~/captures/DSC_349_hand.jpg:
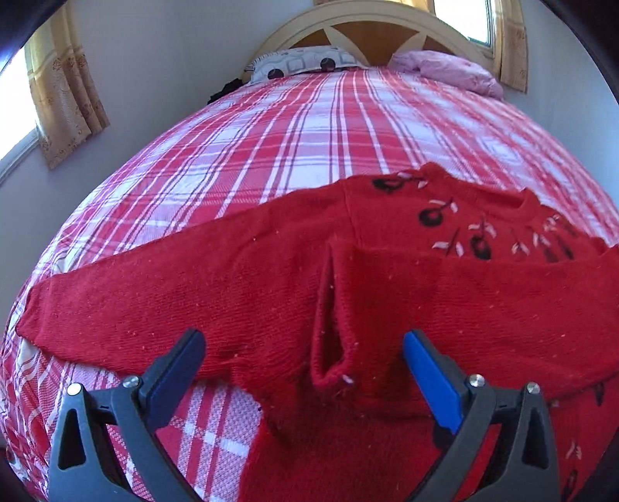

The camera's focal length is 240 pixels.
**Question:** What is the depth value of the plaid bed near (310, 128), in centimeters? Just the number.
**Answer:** 31.8

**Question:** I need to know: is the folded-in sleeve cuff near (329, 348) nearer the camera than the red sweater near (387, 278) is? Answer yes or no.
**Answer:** yes

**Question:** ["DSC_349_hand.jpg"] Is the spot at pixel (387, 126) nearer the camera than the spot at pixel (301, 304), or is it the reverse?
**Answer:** spot at pixel (301, 304)

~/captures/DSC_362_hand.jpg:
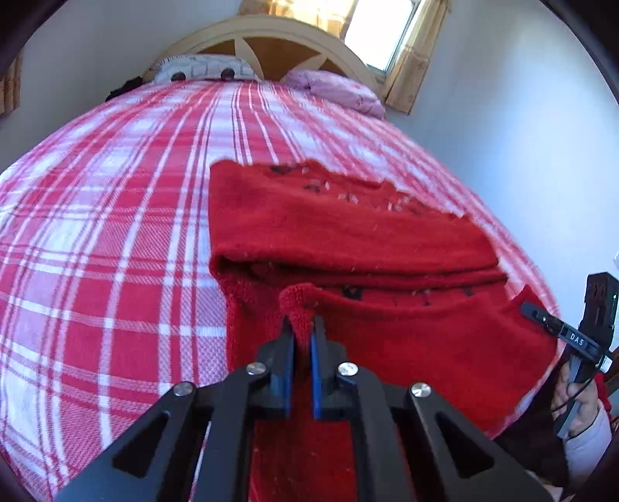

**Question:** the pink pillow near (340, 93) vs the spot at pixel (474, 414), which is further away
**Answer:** pink pillow near (340, 93)

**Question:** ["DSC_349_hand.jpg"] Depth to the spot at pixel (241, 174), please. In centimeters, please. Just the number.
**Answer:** 26.0

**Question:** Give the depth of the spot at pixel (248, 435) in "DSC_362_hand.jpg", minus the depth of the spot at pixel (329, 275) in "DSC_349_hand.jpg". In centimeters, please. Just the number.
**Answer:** -8.0

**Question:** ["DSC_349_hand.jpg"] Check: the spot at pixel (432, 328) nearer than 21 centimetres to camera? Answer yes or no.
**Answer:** yes

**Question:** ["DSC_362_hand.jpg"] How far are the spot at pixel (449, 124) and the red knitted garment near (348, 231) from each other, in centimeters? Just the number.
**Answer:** 224.2

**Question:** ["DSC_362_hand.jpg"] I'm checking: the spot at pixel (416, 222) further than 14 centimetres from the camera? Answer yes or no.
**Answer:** yes

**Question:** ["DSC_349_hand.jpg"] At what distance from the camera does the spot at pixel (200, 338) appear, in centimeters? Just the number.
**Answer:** 10.2

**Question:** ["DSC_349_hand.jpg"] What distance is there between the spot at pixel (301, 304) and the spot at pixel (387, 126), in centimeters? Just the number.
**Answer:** 31.5

